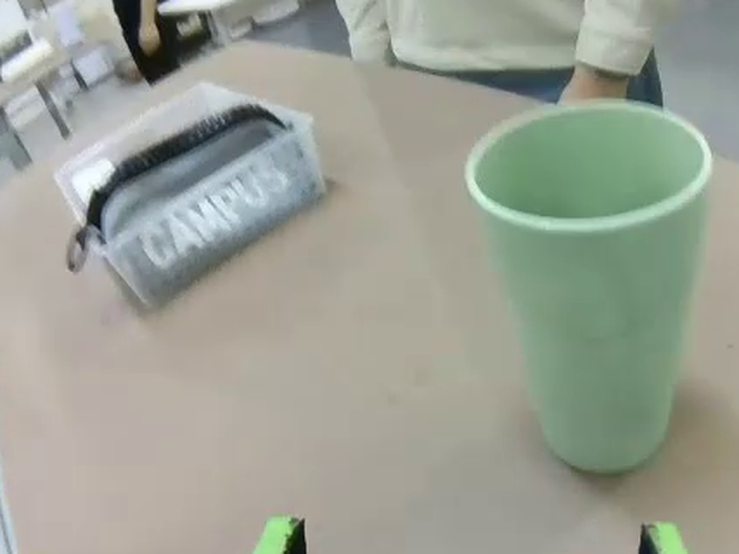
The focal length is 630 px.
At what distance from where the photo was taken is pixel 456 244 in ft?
1.560

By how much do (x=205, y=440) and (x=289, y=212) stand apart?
0.887ft

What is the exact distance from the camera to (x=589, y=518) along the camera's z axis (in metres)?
0.271

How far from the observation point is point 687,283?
219mm

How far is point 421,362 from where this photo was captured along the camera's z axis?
0.398 meters

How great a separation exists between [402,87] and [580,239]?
61.3cm

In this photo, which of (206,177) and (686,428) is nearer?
(686,428)

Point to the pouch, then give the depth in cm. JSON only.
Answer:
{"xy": [208, 210], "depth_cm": 57.0}

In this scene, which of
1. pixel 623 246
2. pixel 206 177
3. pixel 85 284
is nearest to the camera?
pixel 623 246

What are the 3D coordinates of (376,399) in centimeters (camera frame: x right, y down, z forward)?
(0.4, 7.6, 39.0)

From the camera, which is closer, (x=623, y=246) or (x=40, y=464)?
(x=623, y=246)

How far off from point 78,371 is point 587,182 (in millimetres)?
534

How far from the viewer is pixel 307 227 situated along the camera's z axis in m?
0.596

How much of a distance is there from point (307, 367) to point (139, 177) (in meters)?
0.257

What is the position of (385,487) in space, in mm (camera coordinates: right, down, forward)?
(8, 116, 336)

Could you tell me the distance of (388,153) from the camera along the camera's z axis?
641 millimetres

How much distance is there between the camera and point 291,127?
59.5cm

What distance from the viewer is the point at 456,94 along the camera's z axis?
0.686 m
